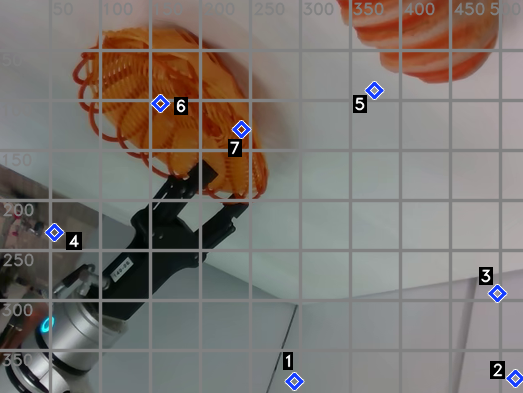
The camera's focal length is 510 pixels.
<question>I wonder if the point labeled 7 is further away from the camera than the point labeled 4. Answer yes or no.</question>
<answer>no</answer>
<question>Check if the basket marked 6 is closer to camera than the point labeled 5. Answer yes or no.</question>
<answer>no</answer>
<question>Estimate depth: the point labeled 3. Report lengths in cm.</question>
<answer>~47.1 centimetres</answer>
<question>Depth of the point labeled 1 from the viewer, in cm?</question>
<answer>~72.3 centimetres</answer>
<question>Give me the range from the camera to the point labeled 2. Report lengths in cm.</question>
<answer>~40.5 centimetres</answer>
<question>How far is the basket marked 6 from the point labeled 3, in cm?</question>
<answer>~34.7 centimetres</answer>
